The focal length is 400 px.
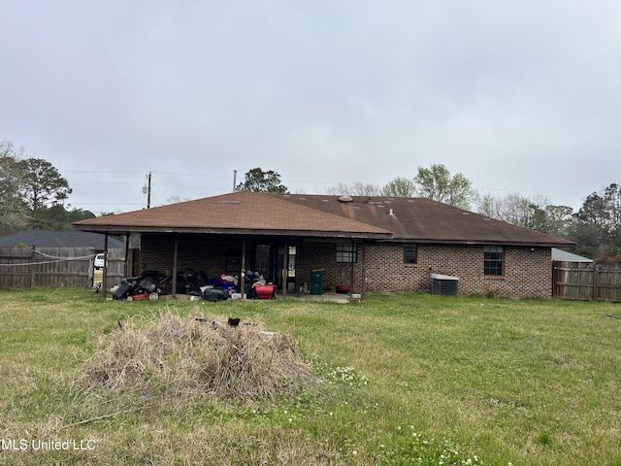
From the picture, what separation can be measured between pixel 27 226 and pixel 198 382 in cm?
3962

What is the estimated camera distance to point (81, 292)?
46.8 ft

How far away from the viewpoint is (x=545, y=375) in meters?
5.79

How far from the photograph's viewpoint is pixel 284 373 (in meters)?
4.82

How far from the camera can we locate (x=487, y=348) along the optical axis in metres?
7.30

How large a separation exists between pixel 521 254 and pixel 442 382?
42.7 ft

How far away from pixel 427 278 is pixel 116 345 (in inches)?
523

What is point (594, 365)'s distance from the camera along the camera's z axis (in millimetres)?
6336

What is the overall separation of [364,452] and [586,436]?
2.24m

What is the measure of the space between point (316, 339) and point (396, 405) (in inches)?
124

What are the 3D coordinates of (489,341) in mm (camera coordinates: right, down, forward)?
(3501, 2116, 7883)

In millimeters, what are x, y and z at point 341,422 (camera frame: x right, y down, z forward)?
(288, 1788, 3799)

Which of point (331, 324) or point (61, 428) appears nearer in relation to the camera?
point (61, 428)

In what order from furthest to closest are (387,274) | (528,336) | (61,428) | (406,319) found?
(387,274)
(406,319)
(528,336)
(61,428)

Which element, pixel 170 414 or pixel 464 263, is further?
pixel 464 263

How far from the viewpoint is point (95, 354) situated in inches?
199

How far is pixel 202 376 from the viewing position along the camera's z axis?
461 centimetres

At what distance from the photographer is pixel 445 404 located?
4438mm

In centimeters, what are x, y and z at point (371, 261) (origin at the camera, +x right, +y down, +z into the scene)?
(243, 115, 1612)

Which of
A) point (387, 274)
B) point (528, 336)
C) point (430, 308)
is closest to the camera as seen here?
point (528, 336)

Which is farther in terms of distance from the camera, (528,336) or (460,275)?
(460,275)

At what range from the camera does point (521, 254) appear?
16.3 metres

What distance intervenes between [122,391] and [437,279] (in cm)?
1316
